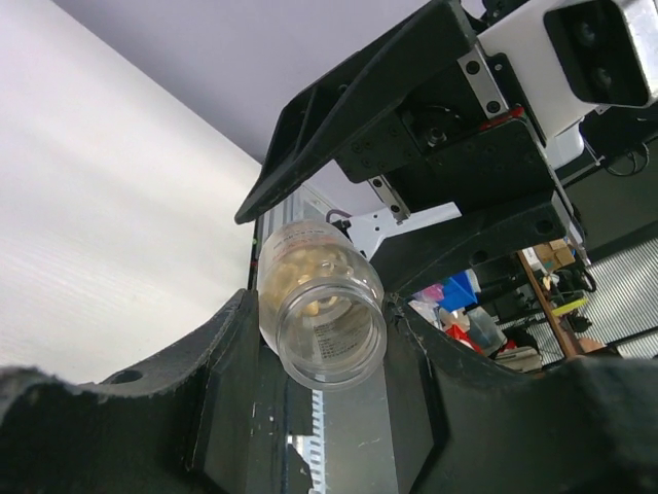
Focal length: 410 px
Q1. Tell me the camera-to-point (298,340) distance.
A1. 137 mm

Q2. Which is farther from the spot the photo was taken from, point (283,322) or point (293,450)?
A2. Point (293,450)

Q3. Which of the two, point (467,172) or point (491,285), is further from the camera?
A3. Point (491,285)

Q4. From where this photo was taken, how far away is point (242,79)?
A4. 678 mm

